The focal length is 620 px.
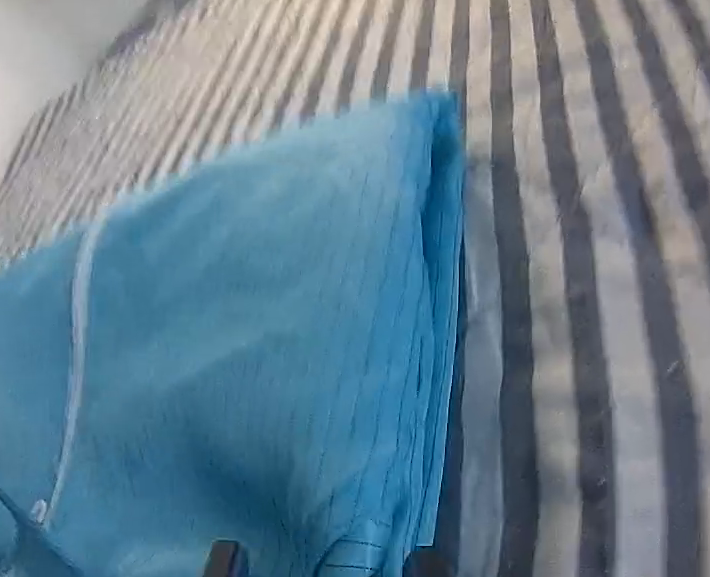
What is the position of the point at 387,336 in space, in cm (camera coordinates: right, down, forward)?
(0.9, 1.3, 16.9)

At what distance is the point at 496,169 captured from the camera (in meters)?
0.23

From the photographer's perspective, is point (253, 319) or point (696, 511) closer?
point (696, 511)

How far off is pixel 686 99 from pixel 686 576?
16.6 centimetres

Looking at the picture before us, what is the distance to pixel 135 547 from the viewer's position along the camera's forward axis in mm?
172

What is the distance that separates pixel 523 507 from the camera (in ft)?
0.50

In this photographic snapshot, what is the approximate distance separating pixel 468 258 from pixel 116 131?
1.364 feet

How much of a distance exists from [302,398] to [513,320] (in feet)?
0.23

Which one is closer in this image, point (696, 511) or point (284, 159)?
point (696, 511)

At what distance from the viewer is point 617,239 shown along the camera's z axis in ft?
0.60

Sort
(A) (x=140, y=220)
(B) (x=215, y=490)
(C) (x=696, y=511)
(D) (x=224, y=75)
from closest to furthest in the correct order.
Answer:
(C) (x=696, y=511)
(B) (x=215, y=490)
(A) (x=140, y=220)
(D) (x=224, y=75)

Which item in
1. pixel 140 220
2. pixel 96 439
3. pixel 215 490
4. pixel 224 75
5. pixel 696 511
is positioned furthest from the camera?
pixel 224 75

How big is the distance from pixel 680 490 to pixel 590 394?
3.8 cm

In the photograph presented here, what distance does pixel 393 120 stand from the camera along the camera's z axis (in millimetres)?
226

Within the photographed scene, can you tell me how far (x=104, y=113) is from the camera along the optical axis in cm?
57.6

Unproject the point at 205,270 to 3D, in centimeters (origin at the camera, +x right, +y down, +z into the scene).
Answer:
(-5.5, -0.7, 22.6)

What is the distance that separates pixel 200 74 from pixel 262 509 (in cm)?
41.1

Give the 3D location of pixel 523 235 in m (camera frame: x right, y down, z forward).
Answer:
(0.057, -0.019, 0.204)

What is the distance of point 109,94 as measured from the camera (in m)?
0.61

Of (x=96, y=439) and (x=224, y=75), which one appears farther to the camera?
(x=224, y=75)

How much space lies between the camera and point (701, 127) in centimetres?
18.9

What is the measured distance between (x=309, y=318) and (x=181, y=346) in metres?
0.06

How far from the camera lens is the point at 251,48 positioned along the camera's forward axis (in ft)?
1.46
